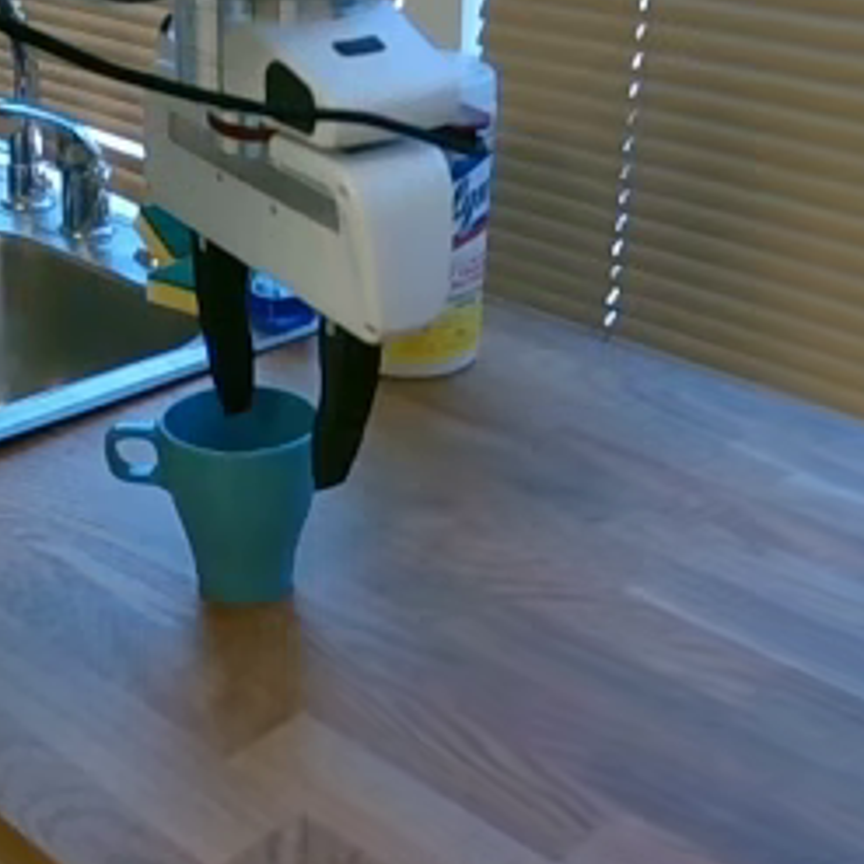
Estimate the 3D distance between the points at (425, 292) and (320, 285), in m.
0.049
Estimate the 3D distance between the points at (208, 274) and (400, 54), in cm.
17.4
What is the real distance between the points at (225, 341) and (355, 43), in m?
0.188
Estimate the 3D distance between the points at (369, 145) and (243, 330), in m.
0.174
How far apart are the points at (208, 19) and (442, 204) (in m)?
0.115
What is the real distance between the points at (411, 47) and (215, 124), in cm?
9.2
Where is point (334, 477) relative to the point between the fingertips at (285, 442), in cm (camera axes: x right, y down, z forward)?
2.3, 2.0, -3.8
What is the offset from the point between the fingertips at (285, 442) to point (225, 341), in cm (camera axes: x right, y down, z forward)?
-2.9, -5.0, -0.1
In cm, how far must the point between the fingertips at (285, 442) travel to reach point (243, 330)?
5.9
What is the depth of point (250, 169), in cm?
59.2
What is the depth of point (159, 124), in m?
0.645
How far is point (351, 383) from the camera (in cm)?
60.4
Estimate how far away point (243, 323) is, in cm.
67.8
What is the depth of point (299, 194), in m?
0.565
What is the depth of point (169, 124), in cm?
63.8
